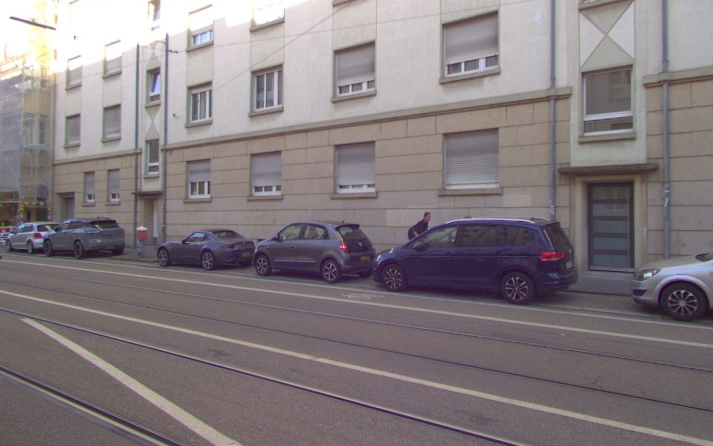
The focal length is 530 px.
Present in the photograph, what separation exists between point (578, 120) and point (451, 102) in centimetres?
355

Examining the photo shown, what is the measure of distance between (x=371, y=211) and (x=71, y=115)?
2120 cm

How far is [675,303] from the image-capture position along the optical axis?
9043 mm

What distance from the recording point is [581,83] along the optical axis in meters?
13.5

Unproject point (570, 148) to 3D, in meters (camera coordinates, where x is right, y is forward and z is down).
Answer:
(5.42, 13.71, -1.86)

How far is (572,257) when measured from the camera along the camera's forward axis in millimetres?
10639

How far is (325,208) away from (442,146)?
15.6 ft

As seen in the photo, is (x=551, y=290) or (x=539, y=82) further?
(x=539, y=82)

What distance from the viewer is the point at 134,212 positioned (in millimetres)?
25122

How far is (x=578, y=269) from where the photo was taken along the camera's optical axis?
11.2 m

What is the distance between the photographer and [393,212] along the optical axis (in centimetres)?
1672

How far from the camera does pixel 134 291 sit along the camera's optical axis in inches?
440

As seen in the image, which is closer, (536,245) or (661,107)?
(536,245)

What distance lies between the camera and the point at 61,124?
29776 mm

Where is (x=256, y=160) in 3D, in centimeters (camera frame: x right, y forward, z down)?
(-394, 2059, -238)

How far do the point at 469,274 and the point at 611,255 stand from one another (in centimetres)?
484

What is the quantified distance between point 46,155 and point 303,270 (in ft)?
80.2

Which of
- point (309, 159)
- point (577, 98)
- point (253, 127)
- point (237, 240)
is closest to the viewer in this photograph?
point (577, 98)

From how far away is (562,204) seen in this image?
1381cm

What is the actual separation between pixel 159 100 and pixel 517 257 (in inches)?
849

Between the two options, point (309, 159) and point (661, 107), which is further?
point (309, 159)

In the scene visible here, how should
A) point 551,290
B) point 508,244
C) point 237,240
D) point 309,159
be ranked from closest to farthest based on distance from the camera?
1. point 551,290
2. point 508,244
3. point 237,240
4. point 309,159

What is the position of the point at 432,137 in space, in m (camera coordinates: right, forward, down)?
(2.26, 15.93, -2.50)
